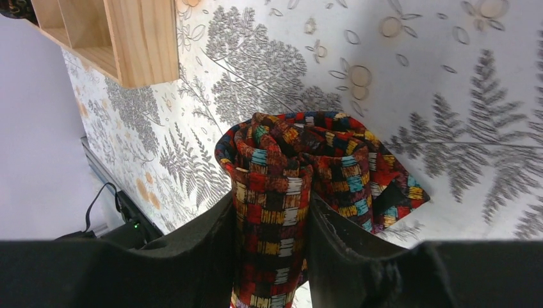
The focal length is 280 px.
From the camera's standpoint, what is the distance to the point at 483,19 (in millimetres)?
95

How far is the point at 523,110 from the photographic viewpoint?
95 mm

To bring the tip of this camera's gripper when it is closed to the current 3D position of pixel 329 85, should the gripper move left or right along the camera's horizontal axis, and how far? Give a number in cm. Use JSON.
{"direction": "right", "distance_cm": 3.0}

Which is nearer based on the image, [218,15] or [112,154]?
[218,15]

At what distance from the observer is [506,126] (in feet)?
0.329

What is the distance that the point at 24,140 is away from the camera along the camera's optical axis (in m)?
0.547

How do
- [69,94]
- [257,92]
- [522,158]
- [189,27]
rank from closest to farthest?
[522,158] → [257,92] → [189,27] → [69,94]

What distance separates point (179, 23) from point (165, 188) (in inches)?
8.50

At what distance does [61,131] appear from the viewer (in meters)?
0.586

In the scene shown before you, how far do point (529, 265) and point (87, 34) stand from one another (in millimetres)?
347

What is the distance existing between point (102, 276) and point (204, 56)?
19.8 cm

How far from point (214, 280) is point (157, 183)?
32.5 cm

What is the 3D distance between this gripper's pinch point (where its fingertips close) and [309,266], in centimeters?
4.3

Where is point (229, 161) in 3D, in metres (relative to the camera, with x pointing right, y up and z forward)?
(-0.020, -0.002, 0.122)

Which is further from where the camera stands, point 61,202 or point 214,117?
point 61,202

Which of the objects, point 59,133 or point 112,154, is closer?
point 112,154

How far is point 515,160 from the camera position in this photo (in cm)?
10.2

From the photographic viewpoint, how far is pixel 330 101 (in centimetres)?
14.7

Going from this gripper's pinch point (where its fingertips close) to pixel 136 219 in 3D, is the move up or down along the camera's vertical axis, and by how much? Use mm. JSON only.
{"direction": "down", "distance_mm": 88}

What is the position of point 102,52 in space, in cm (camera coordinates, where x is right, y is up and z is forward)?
(-16.8, 10.3, 26.8)

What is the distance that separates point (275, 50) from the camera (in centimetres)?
16.0

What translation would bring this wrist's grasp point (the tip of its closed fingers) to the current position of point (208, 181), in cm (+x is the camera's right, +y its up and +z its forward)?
(-6.4, -0.5, 12.3)

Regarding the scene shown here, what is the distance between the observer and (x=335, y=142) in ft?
0.415

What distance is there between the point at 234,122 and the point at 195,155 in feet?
0.268

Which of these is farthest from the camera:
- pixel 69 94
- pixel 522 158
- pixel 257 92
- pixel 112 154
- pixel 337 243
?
pixel 69 94

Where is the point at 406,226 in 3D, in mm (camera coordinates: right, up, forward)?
(68, -36, 142)

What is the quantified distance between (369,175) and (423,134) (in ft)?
0.096
